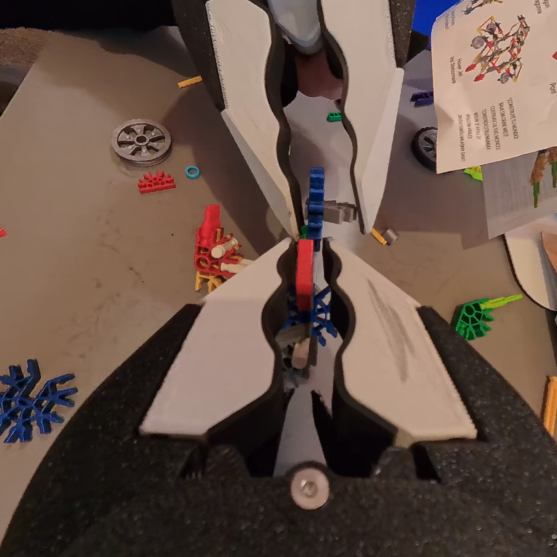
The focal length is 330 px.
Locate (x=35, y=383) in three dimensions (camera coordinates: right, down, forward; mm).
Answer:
(-119, 52, 180)

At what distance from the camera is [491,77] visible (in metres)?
0.16

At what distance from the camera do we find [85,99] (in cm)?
25.9

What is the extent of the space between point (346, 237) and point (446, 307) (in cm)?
8.4

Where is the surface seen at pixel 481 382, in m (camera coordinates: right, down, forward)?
(0.045, 0.023, 0.069)

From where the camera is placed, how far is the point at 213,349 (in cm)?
8.3

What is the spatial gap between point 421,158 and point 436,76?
90mm

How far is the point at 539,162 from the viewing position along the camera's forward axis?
186mm

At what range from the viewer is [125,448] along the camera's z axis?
0.06 meters

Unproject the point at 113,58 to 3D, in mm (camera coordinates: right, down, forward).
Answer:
(-128, -176, 279)

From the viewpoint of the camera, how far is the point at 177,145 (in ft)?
0.82

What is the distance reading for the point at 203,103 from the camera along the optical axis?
26.9 cm

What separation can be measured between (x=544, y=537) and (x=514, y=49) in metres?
0.21

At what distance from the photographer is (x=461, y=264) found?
0.23m

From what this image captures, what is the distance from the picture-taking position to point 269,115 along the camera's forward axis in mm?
136

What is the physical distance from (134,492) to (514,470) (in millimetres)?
65
